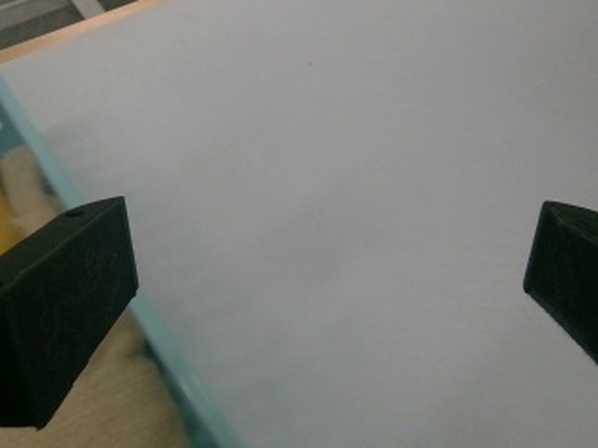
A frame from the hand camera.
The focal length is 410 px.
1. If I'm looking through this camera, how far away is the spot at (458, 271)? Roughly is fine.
9 in.
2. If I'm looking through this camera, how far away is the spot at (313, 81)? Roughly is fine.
12 in.
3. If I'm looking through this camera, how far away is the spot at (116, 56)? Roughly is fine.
12 in.
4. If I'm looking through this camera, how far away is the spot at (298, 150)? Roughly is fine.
11 in.
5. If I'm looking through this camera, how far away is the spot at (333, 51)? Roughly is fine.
13 in.
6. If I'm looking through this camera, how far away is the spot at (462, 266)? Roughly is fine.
9 in.
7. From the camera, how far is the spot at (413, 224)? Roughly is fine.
10 in.
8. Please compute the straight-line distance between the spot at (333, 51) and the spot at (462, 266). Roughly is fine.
8 in.
